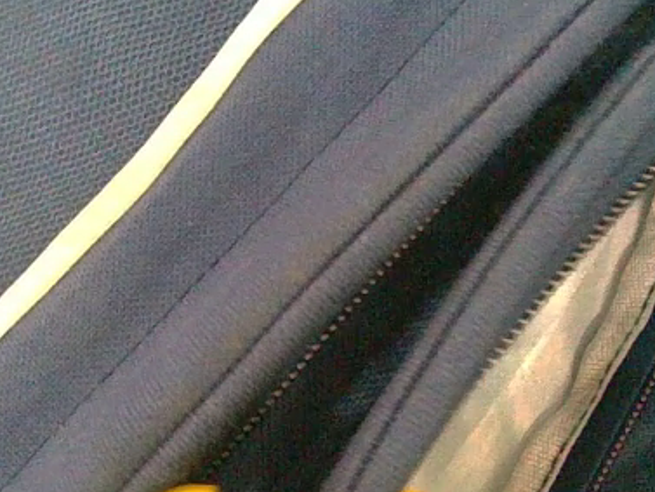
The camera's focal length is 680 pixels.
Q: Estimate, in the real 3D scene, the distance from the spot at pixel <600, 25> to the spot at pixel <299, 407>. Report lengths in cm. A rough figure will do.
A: 7
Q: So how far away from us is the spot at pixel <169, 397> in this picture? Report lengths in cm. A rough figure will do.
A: 8
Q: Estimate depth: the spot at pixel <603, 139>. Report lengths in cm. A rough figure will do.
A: 9
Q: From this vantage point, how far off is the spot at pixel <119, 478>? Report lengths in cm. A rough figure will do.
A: 8
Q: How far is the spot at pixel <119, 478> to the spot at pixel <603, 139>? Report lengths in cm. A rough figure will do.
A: 8
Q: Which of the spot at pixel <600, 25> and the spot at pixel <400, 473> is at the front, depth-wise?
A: spot at pixel <400, 473>
